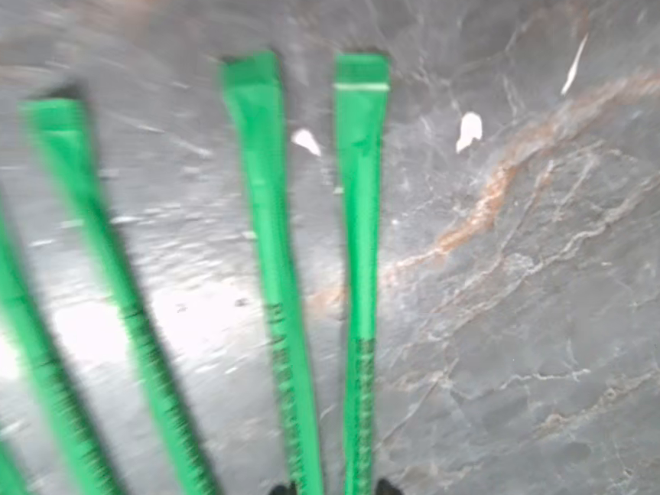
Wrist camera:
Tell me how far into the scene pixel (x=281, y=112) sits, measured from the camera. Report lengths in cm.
Approximately 13.6 centimetres.
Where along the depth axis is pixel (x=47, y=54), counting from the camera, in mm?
Approximately 127 millimetres.
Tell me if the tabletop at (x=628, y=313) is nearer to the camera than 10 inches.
Yep.
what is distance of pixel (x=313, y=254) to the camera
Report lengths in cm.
Approximately 15.9 centimetres.
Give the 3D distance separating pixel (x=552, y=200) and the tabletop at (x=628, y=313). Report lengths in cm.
Approximately 5.7 centimetres.
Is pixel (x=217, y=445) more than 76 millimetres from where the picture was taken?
Yep.
